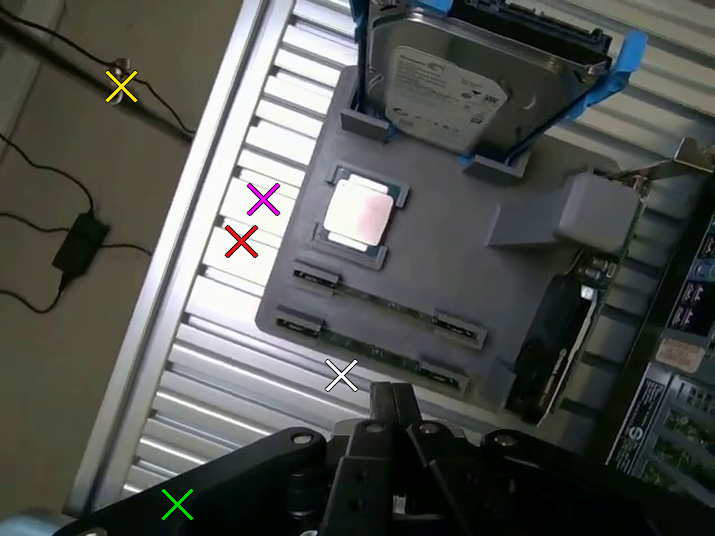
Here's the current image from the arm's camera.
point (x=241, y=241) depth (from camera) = 33.5 centimetres
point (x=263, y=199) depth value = 33.3 centimetres
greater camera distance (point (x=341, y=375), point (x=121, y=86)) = point (x=121, y=86)
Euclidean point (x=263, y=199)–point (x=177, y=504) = 27.7 centimetres
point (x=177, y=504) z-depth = 7.7 centimetres
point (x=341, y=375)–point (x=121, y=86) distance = 43.3 centimetres
